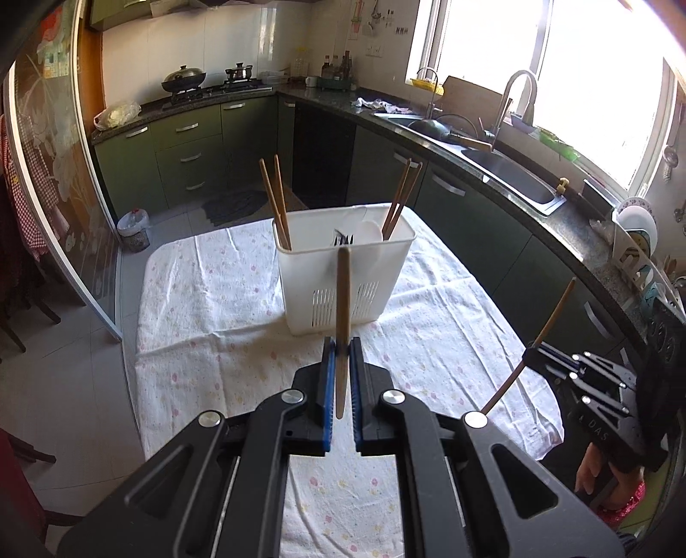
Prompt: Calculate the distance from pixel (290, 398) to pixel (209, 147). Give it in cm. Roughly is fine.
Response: 186 centimetres

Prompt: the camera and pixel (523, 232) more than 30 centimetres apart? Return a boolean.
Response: true

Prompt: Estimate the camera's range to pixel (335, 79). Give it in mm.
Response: 1434 millimetres

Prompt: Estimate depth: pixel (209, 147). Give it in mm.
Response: 1439 millimetres

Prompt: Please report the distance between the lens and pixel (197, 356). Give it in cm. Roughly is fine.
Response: 31 centimetres

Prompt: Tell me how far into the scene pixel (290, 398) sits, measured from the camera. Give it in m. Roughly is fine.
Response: 0.08 metres

